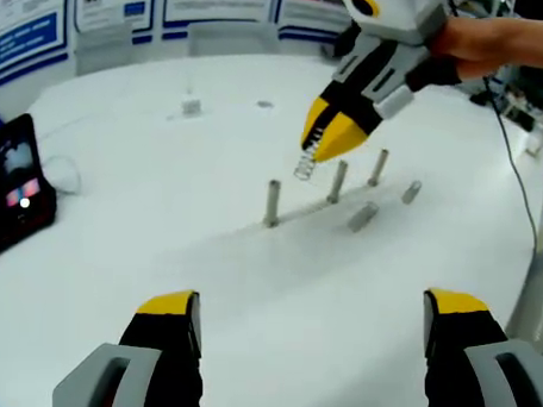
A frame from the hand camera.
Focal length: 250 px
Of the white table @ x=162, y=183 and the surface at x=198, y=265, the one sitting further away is the white table @ x=162, y=183.
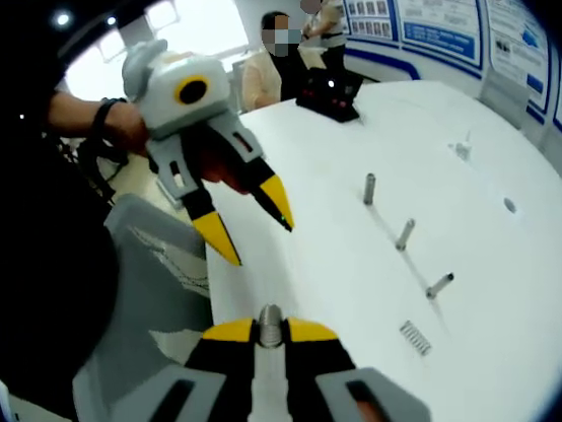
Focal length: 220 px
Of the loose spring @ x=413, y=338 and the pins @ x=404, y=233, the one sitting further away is the pins.
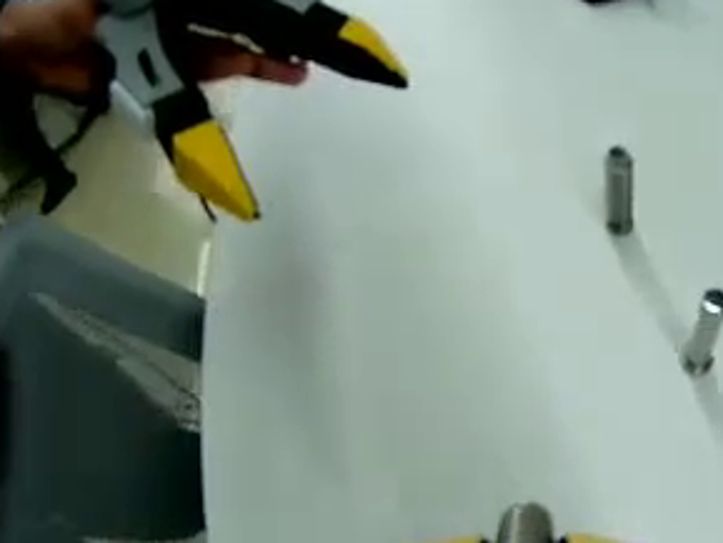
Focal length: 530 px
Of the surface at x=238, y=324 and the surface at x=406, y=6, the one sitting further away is the surface at x=406, y=6.
